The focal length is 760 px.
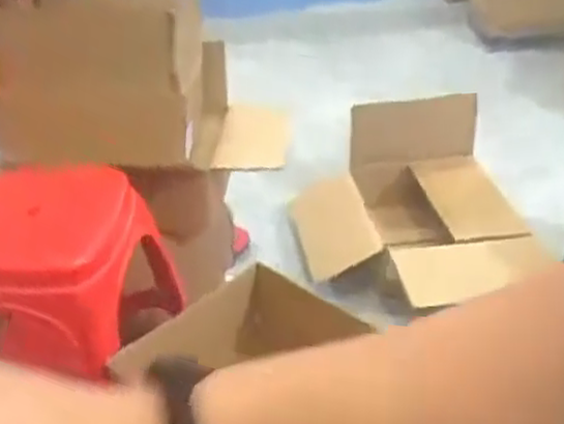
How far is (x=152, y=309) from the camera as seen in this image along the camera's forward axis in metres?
1.389

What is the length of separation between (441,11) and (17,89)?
1619 millimetres

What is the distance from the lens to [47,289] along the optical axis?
1.007 m

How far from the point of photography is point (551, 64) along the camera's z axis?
2.426 metres

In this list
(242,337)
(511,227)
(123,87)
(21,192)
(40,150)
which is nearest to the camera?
(21,192)

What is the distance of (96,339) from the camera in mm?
1075

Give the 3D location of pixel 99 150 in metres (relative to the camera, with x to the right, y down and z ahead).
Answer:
(-0.399, -0.134, 1.643)

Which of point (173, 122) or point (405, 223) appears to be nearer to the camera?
point (173, 122)

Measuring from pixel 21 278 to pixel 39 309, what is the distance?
52 millimetres

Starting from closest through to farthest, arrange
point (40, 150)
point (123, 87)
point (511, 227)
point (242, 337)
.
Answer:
point (242, 337)
point (123, 87)
point (40, 150)
point (511, 227)

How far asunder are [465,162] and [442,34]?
43.94 inches

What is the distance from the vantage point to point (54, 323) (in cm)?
103.3

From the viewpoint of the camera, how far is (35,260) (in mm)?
1082

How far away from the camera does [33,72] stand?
1498 millimetres

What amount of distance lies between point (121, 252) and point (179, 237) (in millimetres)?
118

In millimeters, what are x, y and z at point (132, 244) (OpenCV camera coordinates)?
(-238, 51, 1201)

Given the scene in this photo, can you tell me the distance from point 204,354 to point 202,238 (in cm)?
23.6

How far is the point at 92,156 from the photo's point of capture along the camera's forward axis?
1.666 meters

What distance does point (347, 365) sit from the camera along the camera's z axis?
1.014 feet

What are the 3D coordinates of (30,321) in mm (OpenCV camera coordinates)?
(-349, 153, 1033)

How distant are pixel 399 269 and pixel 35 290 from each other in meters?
0.743

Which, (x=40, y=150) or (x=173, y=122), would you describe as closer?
(x=173, y=122)
